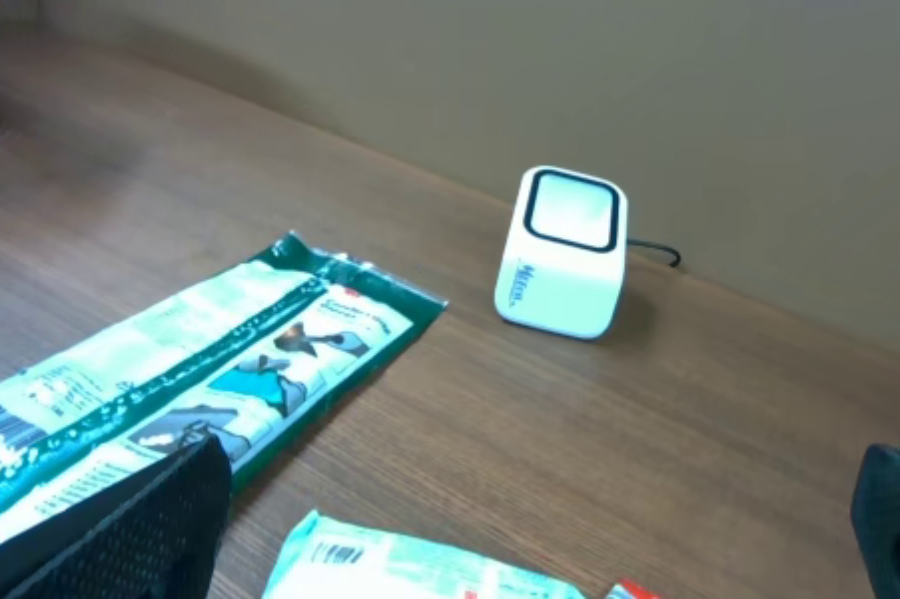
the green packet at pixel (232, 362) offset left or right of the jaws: 170 millimeters to the left.
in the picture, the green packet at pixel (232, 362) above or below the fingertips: Above.
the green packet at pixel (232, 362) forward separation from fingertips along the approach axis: 218 millimeters.
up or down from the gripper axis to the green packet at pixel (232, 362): Down.
